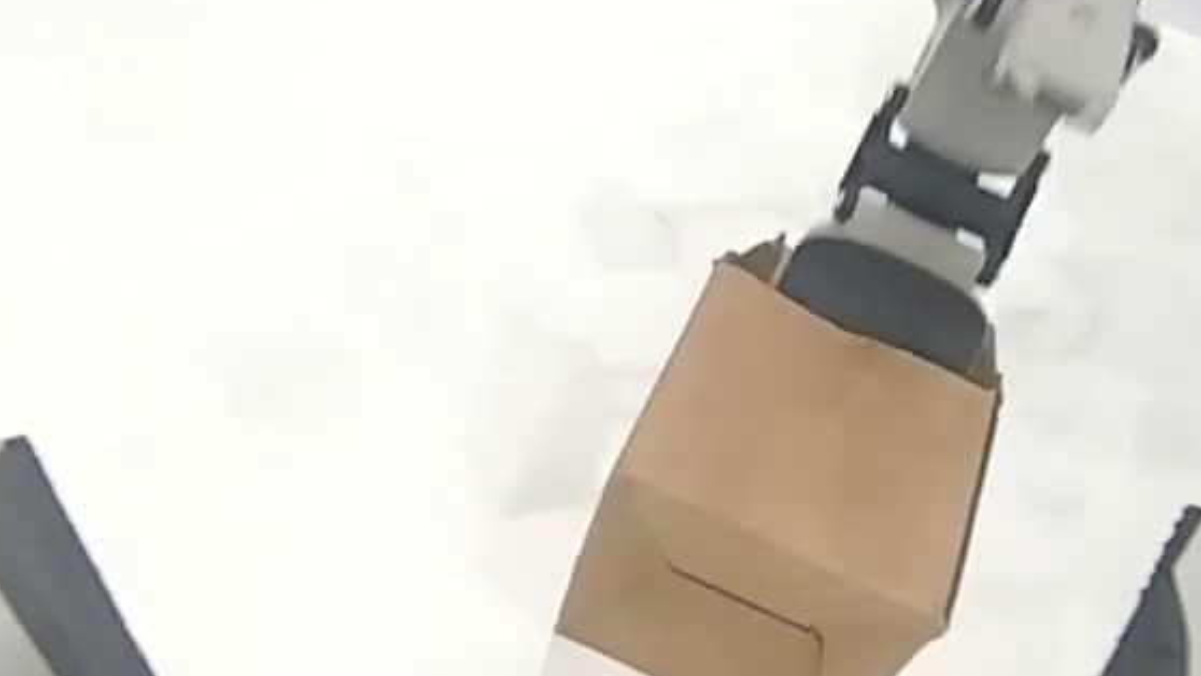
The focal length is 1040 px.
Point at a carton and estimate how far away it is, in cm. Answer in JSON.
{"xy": [790, 526], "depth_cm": 23.1}
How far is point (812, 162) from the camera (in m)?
0.45
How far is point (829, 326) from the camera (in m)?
0.27
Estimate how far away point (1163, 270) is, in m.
0.46
